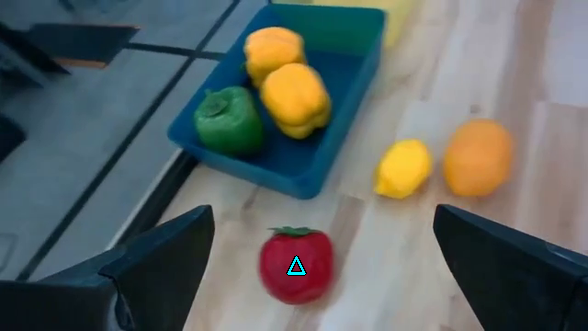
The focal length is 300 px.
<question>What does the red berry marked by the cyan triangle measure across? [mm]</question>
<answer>approx. 62 millimeters</answer>
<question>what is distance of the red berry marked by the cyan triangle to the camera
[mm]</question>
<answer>approx. 235 millimeters</answer>
